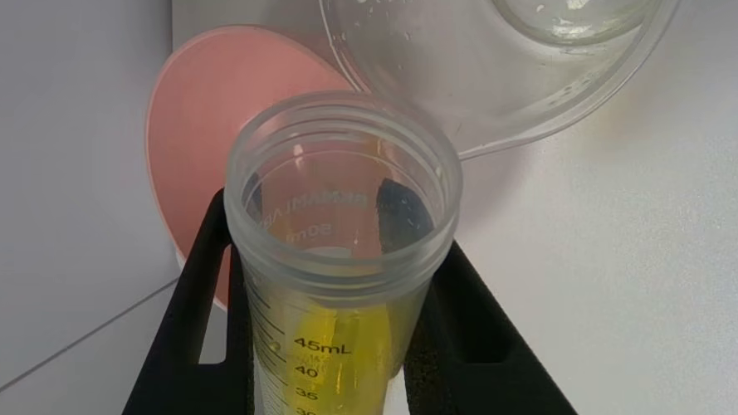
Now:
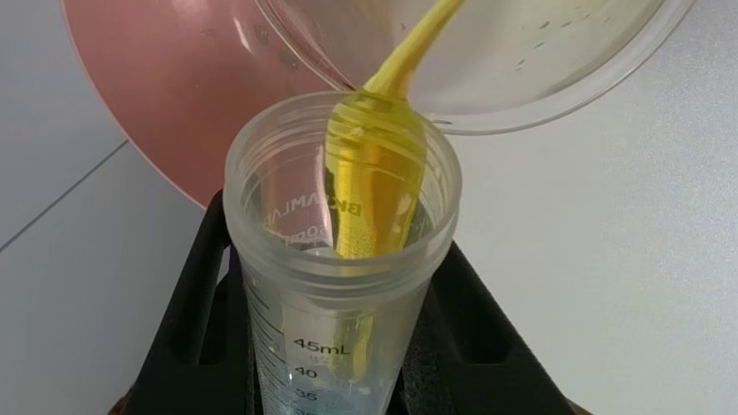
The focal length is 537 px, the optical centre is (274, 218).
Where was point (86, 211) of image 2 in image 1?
[112, 353]
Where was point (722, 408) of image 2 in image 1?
out of view
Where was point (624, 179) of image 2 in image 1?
[657, 295]
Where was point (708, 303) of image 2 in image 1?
out of view
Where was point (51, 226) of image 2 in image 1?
[76, 362]
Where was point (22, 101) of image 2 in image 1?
[82, 227]
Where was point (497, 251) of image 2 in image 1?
hidden
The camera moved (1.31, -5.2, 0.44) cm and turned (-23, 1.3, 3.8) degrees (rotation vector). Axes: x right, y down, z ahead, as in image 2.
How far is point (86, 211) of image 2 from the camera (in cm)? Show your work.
Same point in image 1: (112, 353)
Lens distortion: small
With the camera's turn undone = (112, 353) rotated by (23, -1.3, -3.8) degrees = (104, 145)
Disparity in y = 145 - 211 = -66 px
Pixels from centre = 145 - 218 = -73 px
Depth = (focal length * move down - pixels from centre * move ahead) / disparity = (537 * (-5.2) - (-73) * 0.44) / (-66) = (-2792.4 - (-32.12)) / (-66) = -2760.28 / (-66) = 41.8 cm
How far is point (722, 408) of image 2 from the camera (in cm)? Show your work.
Same point in image 1: out of view, so can't triangulate
Depth: about 26.6 cm
